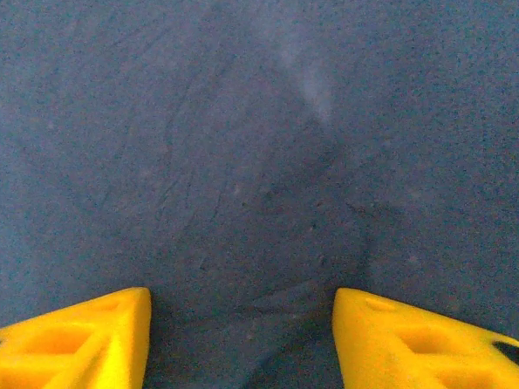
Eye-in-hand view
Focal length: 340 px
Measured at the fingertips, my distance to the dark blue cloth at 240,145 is 0.044 meters.
